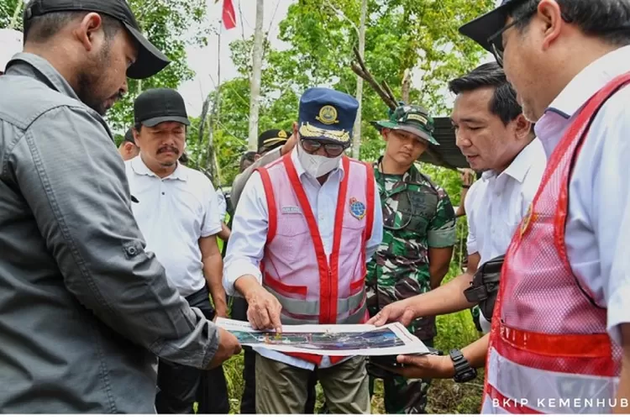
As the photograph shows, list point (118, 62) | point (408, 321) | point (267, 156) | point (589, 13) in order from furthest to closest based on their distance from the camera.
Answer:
point (267, 156) → point (408, 321) → point (118, 62) → point (589, 13)

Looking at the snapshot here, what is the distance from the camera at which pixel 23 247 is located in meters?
1.28

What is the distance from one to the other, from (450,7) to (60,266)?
12775 millimetres

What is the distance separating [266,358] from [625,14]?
6.52 ft

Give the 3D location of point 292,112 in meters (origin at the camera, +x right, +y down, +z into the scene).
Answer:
(-0.77, -3.33, 18.73)

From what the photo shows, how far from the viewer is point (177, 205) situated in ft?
10.9

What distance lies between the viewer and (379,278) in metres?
3.45

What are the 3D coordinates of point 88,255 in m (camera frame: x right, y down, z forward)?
(-0.52, 0.11, 1.25)

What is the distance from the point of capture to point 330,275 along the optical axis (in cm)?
254

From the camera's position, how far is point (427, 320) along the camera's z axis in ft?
11.4

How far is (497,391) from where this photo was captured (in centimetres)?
127

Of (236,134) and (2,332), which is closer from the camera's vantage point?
(2,332)

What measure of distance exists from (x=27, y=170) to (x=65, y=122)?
0.48ft

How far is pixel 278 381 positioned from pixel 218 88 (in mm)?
6896

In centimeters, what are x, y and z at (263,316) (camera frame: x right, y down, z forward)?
(-20, 41, 211)

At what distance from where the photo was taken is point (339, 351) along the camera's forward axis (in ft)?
6.03

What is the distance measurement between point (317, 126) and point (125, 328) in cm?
158

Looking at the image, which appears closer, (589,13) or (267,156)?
(589,13)

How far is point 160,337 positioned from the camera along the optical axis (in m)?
1.41

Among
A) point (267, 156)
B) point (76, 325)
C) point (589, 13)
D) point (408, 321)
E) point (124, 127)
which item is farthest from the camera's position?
point (124, 127)

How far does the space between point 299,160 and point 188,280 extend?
3.73 ft

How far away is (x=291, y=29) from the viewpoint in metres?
16.6

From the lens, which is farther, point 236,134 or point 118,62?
point 236,134
